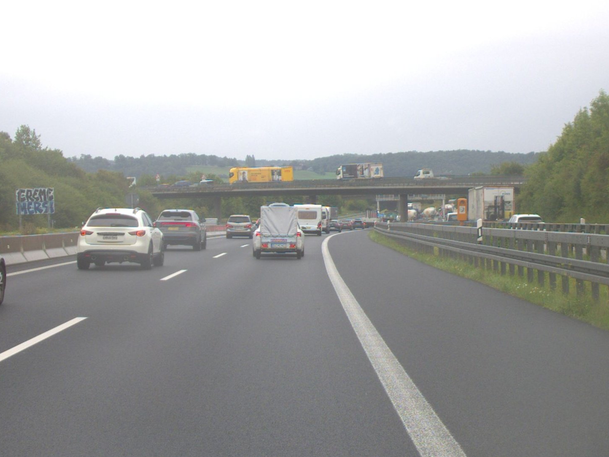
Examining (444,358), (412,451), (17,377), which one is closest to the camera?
(412,451)

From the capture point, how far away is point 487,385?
12.9 metres

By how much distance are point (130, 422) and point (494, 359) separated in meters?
5.52

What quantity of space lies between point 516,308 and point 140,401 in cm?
1244

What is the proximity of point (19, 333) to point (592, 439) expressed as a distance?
9627 mm

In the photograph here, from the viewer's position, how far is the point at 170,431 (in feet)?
33.0

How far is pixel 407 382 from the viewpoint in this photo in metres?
13.1

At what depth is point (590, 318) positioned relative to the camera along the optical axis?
69.5 ft

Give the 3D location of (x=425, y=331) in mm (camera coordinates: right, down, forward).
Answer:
(1573, 1320, 18719)

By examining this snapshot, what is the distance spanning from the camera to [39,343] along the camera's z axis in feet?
54.1

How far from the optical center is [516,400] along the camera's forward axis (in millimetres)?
11987

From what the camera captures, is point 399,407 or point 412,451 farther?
point 399,407

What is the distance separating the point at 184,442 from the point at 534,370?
5415 mm

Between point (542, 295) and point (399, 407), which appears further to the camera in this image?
point (542, 295)

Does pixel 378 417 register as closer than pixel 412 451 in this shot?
No

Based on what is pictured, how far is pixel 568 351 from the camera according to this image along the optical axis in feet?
52.1

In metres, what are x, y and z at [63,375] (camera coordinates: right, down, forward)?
(-2.25, 1.36, 13.47)

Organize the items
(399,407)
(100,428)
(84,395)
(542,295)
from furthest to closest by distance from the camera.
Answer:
(542,295)
(84,395)
(399,407)
(100,428)

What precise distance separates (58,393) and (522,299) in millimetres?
14646

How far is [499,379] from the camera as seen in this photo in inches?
527

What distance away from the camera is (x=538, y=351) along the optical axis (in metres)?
16.0

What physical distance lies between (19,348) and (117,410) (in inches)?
202

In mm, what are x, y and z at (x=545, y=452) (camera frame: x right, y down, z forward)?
(1555, 1436, 9301)
